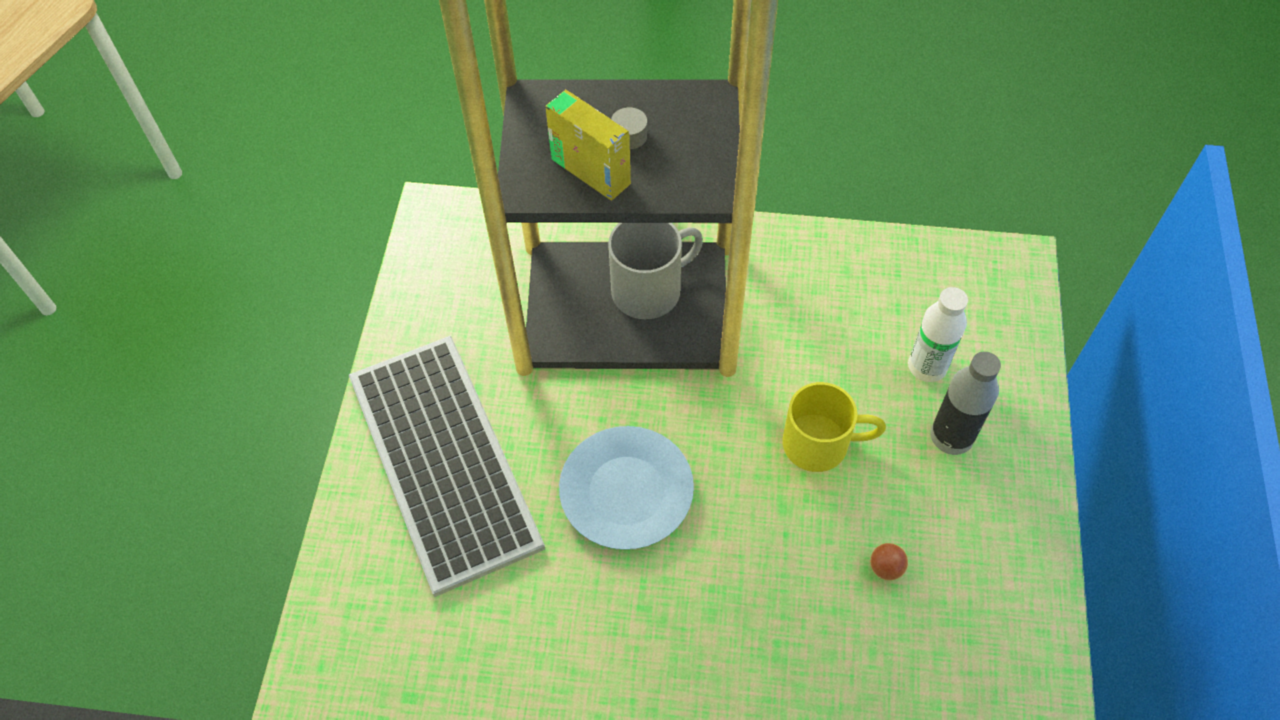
Q: please estimate depth for the mug at (824,422)
Answer in metres. Format: JSON
A: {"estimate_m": 1.35}
Q: Tell me the distance from the viewpoint to the cap at (633,124). Answer in metres. Format: JSON
A: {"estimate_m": 1.17}
Q: Now determine: point (305,509) or point (634,120), which is farther from the camera? Format: JSON
A: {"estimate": "point (305,509)"}
